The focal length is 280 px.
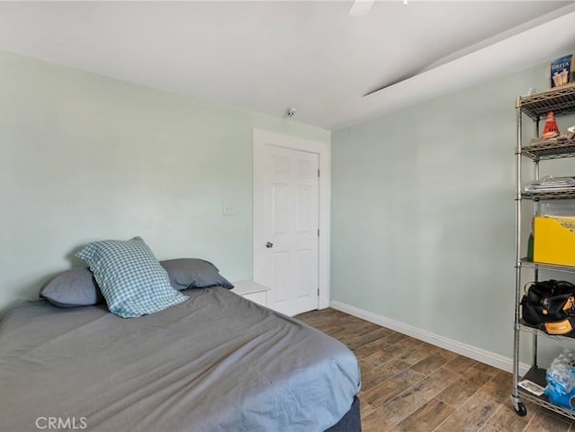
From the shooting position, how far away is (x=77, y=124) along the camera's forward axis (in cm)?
210

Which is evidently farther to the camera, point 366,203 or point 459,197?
point 366,203

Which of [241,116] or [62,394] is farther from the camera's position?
[241,116]

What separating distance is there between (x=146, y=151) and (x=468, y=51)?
104 inches

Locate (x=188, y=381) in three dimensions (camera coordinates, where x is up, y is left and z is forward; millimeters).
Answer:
(-589, 351, 1010)

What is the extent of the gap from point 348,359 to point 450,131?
2186 mm

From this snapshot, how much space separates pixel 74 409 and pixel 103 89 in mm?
2200

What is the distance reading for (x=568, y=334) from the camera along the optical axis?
1.57 meters

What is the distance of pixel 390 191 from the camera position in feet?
9.69

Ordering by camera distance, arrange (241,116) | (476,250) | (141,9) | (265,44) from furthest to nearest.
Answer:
(241,116)
(476,250)
(265,44)
(141,9)

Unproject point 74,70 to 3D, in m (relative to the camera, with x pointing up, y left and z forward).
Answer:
(1.07, 1.57, 2.10)

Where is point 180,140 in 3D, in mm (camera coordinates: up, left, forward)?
(682, 961, 2555)

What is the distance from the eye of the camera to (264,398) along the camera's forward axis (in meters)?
0.96

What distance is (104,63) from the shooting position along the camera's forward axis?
205 cm

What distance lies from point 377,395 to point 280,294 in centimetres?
152

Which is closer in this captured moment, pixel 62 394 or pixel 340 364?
pixel 62 394

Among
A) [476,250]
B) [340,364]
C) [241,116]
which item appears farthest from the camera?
[241,116]

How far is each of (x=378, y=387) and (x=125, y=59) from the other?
290 cm

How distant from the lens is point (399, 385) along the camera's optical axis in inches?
77.8

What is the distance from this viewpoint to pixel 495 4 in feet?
5.46

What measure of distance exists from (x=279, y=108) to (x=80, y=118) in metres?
1.71

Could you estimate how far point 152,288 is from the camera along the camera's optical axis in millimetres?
1746

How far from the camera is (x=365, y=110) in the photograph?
2920 mm
